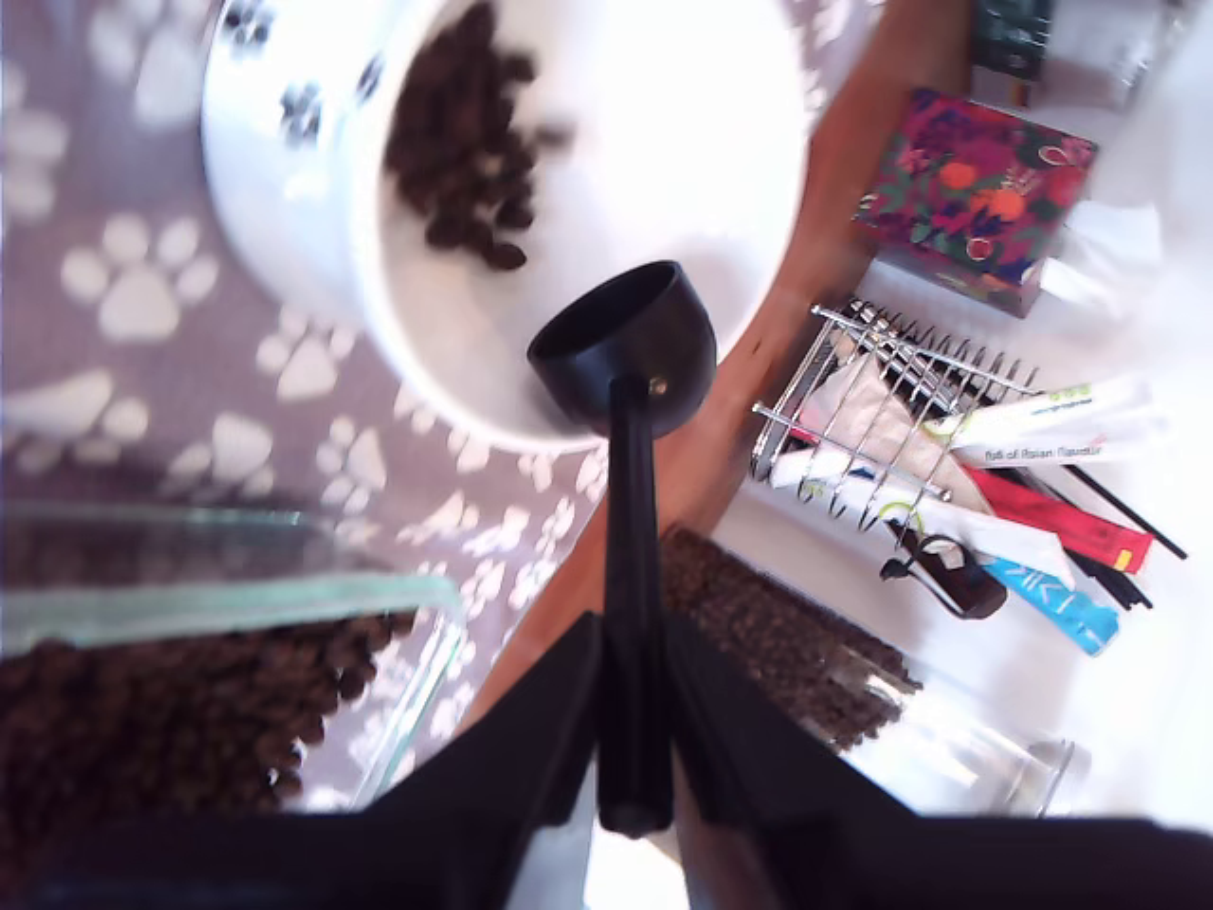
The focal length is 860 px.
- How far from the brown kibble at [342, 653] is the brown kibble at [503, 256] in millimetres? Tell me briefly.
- Roughly 119 mm in a straight line.
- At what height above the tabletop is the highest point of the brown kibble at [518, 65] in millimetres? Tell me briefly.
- It reaches 36 mm.
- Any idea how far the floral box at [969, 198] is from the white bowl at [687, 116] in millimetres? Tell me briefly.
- The distance is about 402 mm.
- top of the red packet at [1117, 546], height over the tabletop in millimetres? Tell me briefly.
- It reaches 243 mm.
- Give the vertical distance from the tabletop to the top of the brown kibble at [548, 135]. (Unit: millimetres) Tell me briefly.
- Its top is 39 mm up.
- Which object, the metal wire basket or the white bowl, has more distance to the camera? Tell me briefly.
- It would be the metal wire basket.
